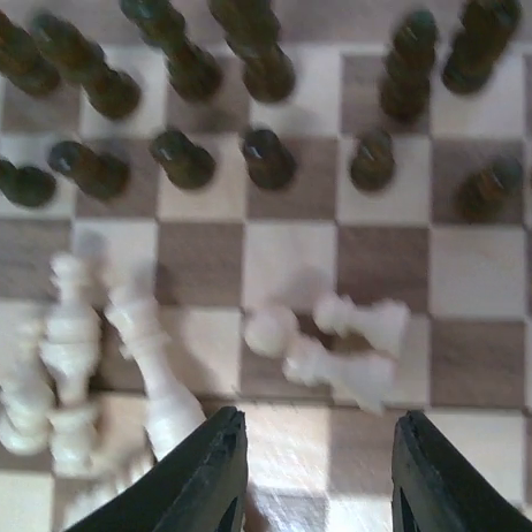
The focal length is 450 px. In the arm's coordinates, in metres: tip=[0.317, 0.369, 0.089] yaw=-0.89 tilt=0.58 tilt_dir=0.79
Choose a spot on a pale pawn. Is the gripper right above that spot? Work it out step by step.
Pale pawn: at (381, 323)
Going straight down, the gripper lands at: (335, 394)
Gap right in the picture ≈ 0.013 m
Gap up in the picture ≈ 0.021 m
Picture right, in the arm's axes = (cos(yaw), sin(yaw)) = (cos(-0.89), sin(-0.89)) = (0.629, -0.777)
Picture up, in the arm's axes = (-sin(yaw), cos(yaw)) = (0.777, 0.629)
Move = gap right × picture right + gap up × picture up = 0.013 × (0.629, -0.777) + 0.021 × (0.777, 0.629) = (0.024, 0.003) m
Goal = tip + move = (0.317, 0.369) + (0.024, 0.003) = (0.341, 0.372) m
Length of the move = √(0.024² + 0.003²) = 0.024 m
Lined up (within 0.02 m)? 0.024 ≥ 0.02, so no
